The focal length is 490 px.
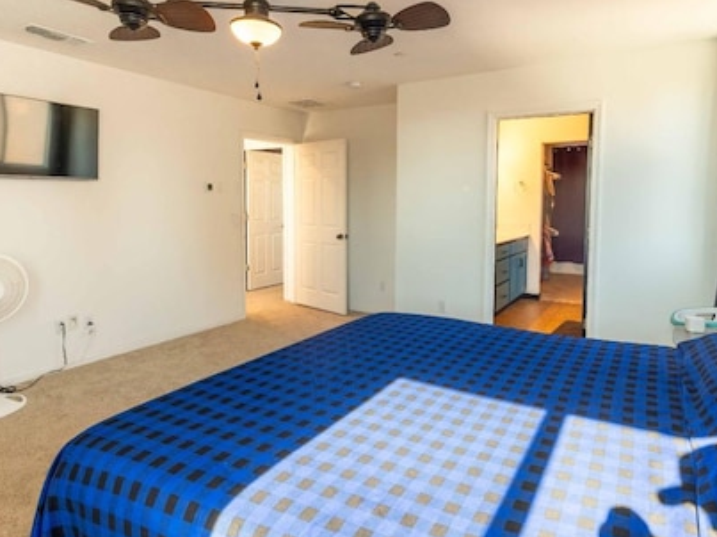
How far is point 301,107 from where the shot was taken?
5.61m

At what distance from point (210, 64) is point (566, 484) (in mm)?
3683

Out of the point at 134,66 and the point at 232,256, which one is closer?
the point at 134,66

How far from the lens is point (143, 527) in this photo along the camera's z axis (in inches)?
45.4

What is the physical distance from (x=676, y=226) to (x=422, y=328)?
85.0 inches

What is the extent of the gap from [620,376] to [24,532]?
241cm

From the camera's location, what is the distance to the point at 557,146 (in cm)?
706

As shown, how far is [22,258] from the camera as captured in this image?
354 centimetres

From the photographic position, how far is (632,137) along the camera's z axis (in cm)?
345

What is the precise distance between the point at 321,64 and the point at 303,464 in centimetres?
322

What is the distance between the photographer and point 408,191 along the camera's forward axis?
4485 mm

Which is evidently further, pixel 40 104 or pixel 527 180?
pixel 527 180

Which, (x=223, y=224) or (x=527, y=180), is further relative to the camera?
(x=527, y=180)

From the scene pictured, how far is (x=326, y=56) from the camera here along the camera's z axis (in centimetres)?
348

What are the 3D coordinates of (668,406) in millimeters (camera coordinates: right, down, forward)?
(985, 432, 1600)

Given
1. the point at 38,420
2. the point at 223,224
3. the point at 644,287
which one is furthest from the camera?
the point at 223,224

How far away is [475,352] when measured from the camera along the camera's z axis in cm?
214

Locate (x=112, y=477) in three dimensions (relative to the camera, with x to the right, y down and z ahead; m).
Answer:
(-0.60, 0.50, 1.24)

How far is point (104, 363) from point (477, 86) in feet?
12.5

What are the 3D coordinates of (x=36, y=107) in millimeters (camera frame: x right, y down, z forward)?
(-2238, -1128, 3353)

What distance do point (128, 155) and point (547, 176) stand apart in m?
5.32

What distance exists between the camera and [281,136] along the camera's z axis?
5652 millimetres

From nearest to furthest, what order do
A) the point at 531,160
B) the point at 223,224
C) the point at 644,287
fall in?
the point at 644,287 → the point at 223,224 → the point at 531,160
